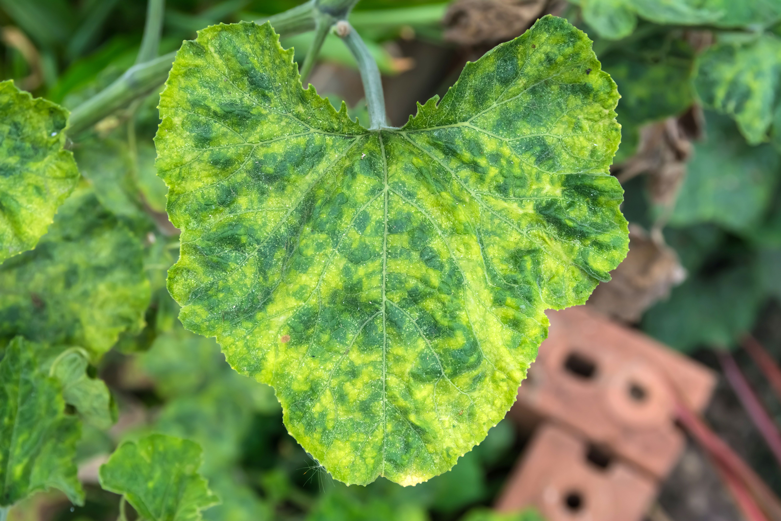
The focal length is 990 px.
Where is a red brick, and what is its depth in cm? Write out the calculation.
Location: (613, 387)
Endpoints: (539, 353), (700, 409)
Size in pixels = √((700 − 539)² + (409 − 353)²) = 170 px
Real size ≈ 12.0 cm
Depth = focal length × real size / size in pixels = 990 × 12.0 / 170 = 69.9 cm
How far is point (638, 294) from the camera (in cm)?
47.8
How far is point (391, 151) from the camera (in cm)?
30.2
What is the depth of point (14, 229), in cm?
29.7
